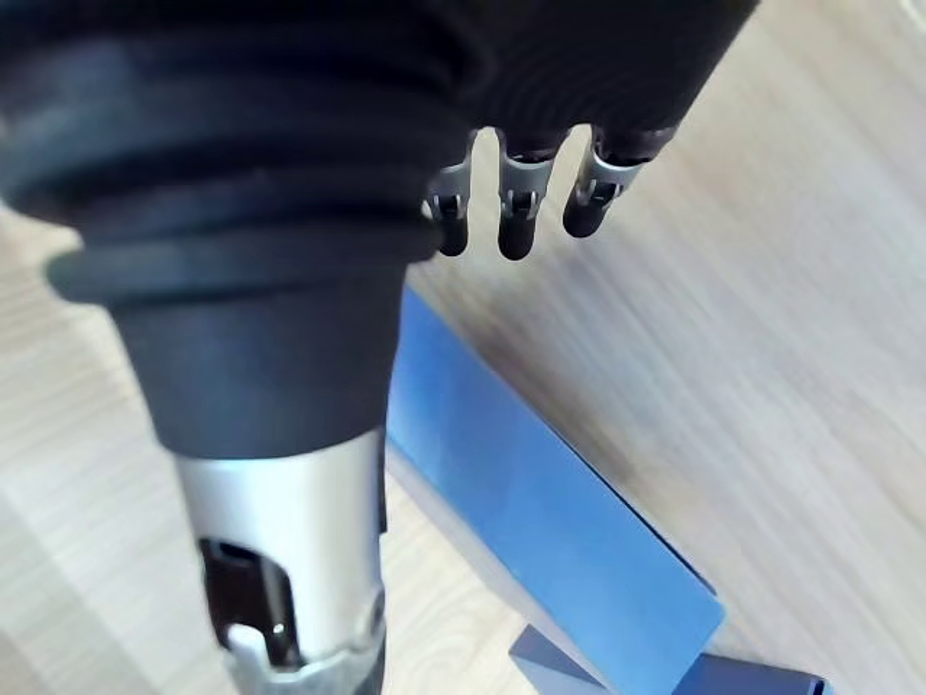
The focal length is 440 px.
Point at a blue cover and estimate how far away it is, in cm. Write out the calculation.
Pixel: (499, 442)
Endpoints: (485, 543), (577, 456)
Apparent span = sqrt((577 - 485)**2 + (543 - 456)**2) = 127 px
Actual span ~ 3.8 cm
Distance = focal length * actual span / apparent span = 440 * 3.8 / 127 = 13.2 cm
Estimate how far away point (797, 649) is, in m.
0.206
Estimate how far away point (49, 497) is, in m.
0.277
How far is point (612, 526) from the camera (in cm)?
12.9
